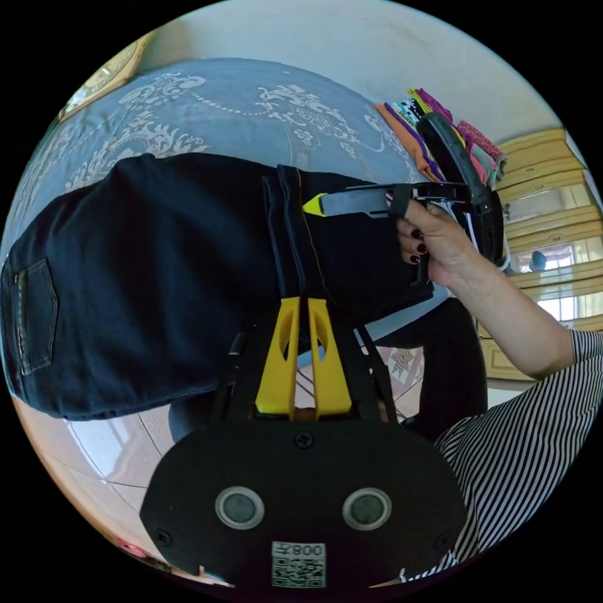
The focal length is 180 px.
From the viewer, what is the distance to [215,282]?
0.779 feet

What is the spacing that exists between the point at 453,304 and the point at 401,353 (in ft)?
4.139

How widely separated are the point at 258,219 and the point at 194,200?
0.115 m

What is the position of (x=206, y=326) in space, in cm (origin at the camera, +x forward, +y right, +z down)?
(22.4, -13.5, 2.7)

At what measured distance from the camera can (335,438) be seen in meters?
0.048

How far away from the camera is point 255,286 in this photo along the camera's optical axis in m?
0.268

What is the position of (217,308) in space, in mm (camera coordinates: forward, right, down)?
(233, -122, 2)

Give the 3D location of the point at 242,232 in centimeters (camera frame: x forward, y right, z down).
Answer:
(26.0, -9.7, -12.0)

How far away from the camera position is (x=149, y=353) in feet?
0.592

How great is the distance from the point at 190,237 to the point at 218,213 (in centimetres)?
6.0

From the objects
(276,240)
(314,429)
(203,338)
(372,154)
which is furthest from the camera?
(372,154)

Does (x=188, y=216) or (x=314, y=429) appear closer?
(x=314, y=429)

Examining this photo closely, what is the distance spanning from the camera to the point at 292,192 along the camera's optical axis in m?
0.283

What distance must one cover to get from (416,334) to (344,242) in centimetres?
63.7

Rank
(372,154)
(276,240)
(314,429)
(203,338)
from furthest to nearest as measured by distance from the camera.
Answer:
(372,154), (276,240), (203,338), (314,429)

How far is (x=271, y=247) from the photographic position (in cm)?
28.1

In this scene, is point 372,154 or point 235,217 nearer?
point 235,217

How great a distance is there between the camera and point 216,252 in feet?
0.794

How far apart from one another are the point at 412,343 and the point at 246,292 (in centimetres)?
82.3

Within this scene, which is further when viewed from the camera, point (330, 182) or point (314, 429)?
point (330, 182)

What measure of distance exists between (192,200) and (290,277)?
0.211 m

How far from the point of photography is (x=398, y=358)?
1660 mm

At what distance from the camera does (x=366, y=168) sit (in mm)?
468
